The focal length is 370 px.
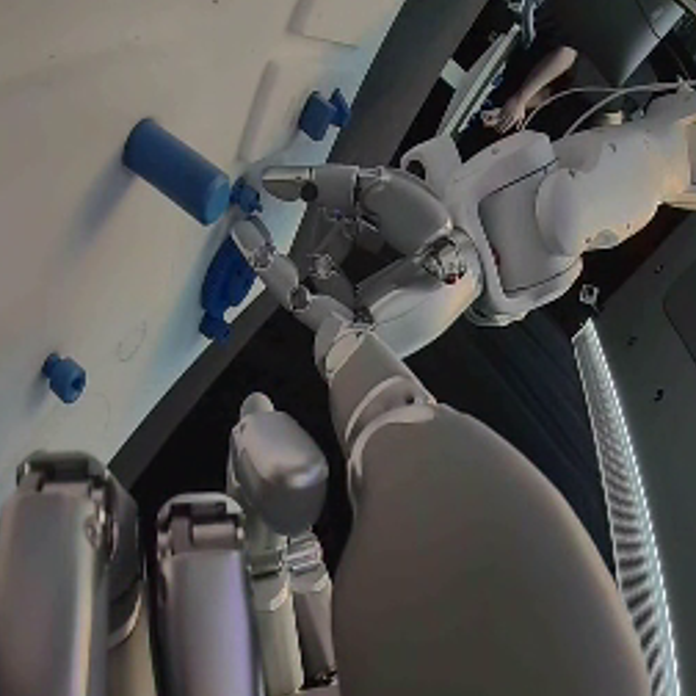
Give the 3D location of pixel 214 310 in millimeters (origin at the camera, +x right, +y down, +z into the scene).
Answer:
(-100, -25, 274)

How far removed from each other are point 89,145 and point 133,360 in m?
0.136

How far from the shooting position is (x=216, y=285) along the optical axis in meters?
0.261

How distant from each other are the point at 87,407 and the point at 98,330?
0.045 metres

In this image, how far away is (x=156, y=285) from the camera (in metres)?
0.191

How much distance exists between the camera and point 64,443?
0.524ft

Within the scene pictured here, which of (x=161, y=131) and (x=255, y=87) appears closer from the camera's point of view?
(x=161, y=131)

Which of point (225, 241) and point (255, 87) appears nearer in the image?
point (255, 87)

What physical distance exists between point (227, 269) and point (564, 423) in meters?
1.849

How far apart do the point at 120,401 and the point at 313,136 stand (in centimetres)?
18.8

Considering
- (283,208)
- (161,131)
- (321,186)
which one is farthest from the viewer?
(283,208)

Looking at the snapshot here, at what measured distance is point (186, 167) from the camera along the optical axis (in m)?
0.113

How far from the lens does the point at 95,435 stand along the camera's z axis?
0.197 meters

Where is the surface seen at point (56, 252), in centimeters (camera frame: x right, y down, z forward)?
(-9.5, -3.1, 10.3)

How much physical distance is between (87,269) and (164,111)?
0.180ft

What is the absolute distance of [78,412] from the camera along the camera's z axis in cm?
16.6

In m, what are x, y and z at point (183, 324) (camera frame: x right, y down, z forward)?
(-0.120, -0.018, 0.261)

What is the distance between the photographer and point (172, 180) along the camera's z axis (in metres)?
0.114

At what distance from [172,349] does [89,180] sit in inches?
6.71

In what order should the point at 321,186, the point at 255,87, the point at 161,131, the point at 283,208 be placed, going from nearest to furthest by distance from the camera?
the point at 161,131 < the point at 255,87 < the point at 321,186 < the point at 283,208

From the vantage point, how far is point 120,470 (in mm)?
276

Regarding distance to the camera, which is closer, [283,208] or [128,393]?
[128,393]

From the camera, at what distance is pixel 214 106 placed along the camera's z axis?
0.159 meters
